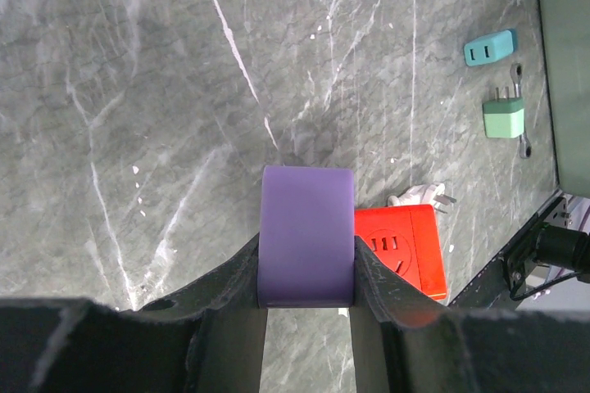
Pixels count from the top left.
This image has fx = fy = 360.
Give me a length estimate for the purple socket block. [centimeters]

4.8

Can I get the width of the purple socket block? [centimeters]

3.2

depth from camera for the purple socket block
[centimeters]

12.3

